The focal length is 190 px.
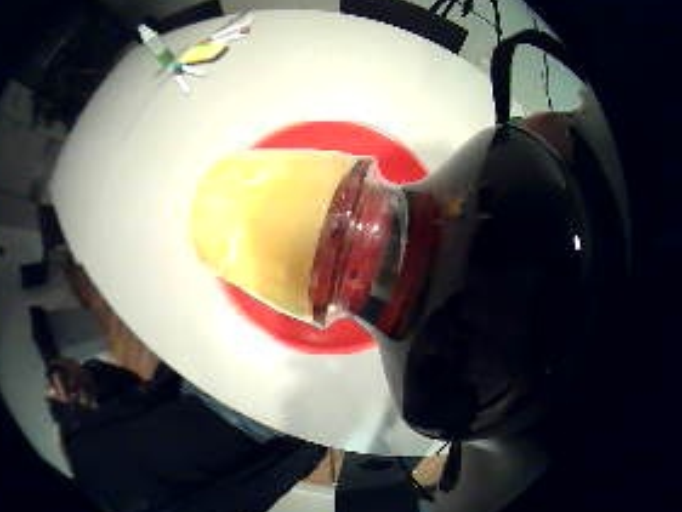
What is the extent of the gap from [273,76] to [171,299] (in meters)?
0.41

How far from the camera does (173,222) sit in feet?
0.65

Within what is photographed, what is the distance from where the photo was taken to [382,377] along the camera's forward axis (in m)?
0.21

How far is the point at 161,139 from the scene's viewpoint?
0.20 m

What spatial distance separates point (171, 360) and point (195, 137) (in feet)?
1.18

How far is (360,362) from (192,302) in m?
0.23

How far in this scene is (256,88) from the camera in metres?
0.23

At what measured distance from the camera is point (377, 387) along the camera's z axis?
21.2cm

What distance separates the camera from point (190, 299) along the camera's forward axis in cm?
19.3

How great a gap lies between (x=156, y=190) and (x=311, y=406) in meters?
0.40

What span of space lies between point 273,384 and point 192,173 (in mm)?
318

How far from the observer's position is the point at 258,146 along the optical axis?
15.2 centimetres

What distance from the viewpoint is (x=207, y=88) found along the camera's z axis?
0.22 metres

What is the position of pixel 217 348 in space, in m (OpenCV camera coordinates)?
(-0.152, 0.122, 0.193)

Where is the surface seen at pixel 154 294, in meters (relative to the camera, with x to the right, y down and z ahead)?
(-0.264, 0.062, 0.185)

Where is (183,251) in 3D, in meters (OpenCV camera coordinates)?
(-0.210, -0.004, 0.197)

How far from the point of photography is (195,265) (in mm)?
198

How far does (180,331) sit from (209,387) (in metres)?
0.09
